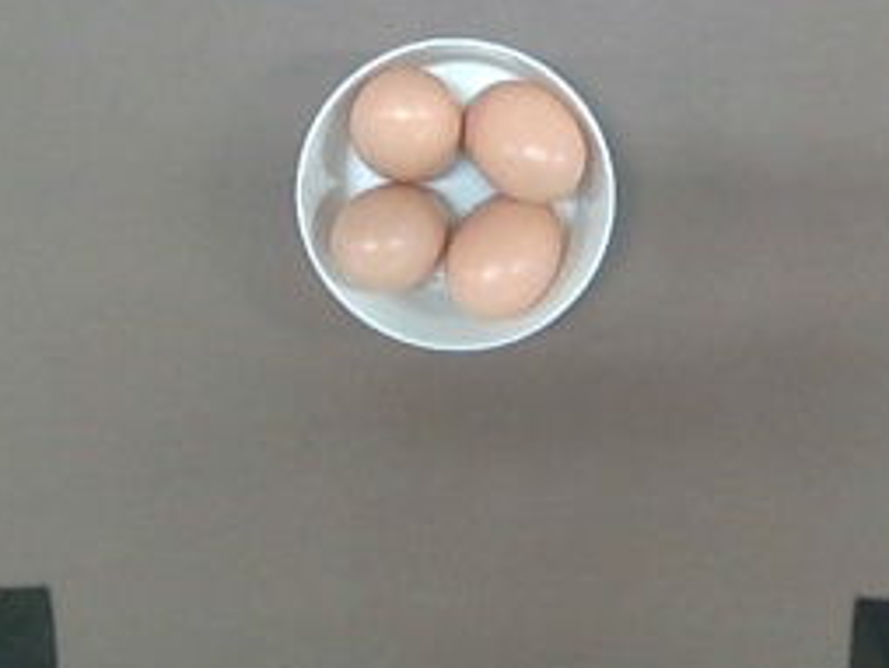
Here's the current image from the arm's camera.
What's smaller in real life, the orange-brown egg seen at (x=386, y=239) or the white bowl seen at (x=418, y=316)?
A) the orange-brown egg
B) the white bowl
A
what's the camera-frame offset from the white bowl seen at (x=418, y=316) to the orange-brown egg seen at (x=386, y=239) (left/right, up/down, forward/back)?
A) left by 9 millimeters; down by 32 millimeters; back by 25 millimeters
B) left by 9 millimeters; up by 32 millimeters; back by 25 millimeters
B
